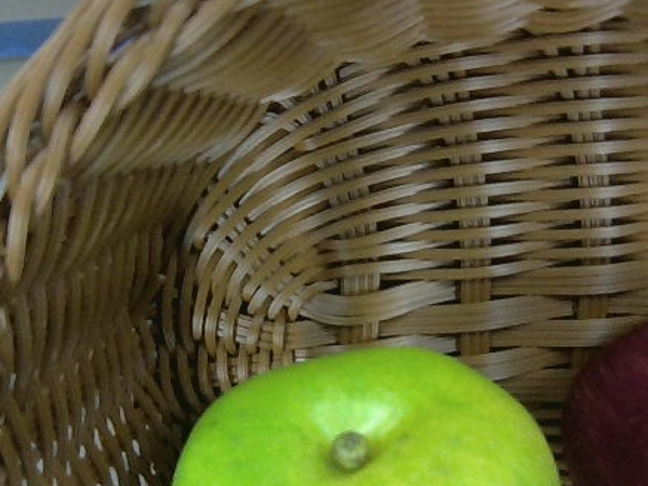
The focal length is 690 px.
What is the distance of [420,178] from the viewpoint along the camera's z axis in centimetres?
18.7

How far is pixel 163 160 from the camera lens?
157 mm

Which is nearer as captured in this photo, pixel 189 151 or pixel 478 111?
pixel 189 151

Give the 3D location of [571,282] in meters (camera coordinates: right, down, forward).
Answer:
(0.070, 0.011, 0.196)

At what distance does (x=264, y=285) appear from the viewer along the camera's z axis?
194 millimetres

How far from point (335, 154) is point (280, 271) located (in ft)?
0.119

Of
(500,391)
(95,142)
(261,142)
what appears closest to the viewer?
(95,142)

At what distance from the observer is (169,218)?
18.0cm

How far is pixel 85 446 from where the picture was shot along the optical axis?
170mm

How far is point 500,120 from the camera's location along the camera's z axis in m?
0.183

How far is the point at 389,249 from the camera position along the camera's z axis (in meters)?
0.191

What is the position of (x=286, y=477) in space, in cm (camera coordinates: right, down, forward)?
(-0.7, 4.2, 12.2)

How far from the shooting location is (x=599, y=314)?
201 millimetres

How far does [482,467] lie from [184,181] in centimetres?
9.8

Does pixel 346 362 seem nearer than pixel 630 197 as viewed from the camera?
Yes

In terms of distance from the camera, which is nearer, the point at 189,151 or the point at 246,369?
the point at 189,151

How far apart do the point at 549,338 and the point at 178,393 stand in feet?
0.359

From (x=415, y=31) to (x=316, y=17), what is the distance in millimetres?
36

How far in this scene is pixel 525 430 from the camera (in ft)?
0.446

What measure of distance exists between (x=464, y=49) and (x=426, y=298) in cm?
6.8

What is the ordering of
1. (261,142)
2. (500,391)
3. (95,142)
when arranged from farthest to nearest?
(261,142) → (500,391) → (95,142)

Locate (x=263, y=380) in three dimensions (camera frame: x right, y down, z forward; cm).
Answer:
(-1.3, 3.0, 14.9)

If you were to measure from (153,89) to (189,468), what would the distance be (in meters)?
0.073
